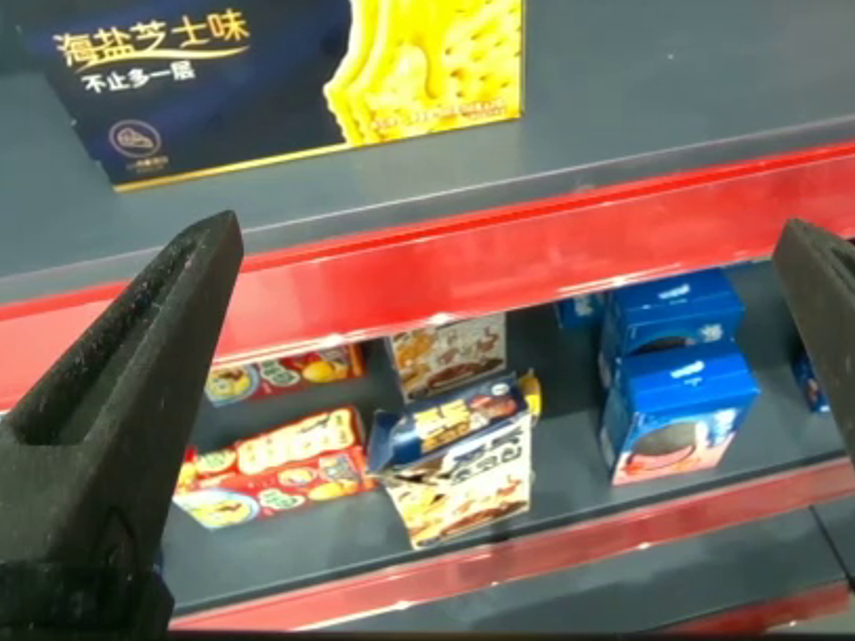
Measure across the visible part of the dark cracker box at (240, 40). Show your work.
True size: about 15.8 cm
Edges: (24, 40), (524, 40)
Size in pixels = 524 - 24 = 500 px
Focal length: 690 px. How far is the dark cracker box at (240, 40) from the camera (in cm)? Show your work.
Depth = focal length * true size / size in pixels = 690 * 15.8 / 500 = 21.8 cm
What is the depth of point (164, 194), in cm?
25.1
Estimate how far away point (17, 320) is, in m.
0.227
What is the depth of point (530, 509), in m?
0.580
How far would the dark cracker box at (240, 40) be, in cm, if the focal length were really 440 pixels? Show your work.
Depth = focal length * true size / size in pixels = 440 * 15.8 / 500 = 13.9 cm
